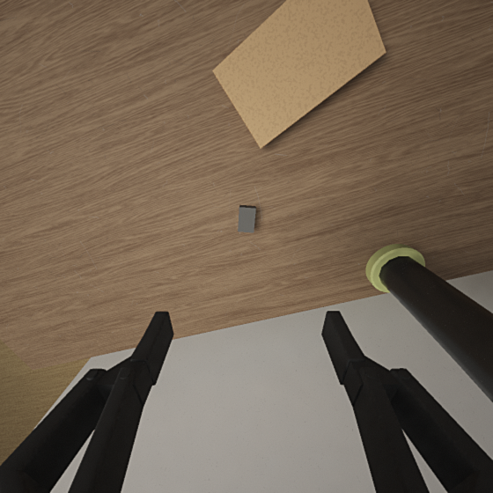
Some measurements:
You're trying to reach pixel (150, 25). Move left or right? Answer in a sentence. To bring the tool in line with pixel (150, 25), nudge it left.
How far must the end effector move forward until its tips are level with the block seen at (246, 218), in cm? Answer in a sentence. Looking down the gripper's axis, the fingertips are behind the block seen at (246, 218) by 22.4 centimeters.
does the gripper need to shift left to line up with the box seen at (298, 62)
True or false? False.
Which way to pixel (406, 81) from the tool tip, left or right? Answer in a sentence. Relative to the end effector, pixel (406, 81) falls on the right.
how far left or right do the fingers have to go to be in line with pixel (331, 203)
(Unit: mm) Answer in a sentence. Compared with the fingertips, pixel (331, 203) sits off to the side by 136 millimeters right.
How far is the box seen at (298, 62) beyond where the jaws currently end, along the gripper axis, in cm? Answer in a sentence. Projected onto the approach axis, the distance from the fingertips to the box seen at (298, 62) comes to 22.6 centimeters.
